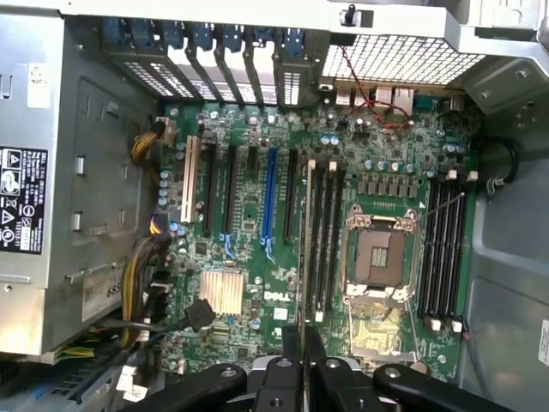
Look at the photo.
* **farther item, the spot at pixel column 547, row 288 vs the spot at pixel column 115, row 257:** The spot at pixel column 115, row 257.
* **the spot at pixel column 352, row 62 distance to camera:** 268 mm.
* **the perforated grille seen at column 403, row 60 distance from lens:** 255 mm.
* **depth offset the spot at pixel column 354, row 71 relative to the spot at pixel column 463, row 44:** 85 mm.
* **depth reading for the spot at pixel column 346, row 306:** 347 mm.
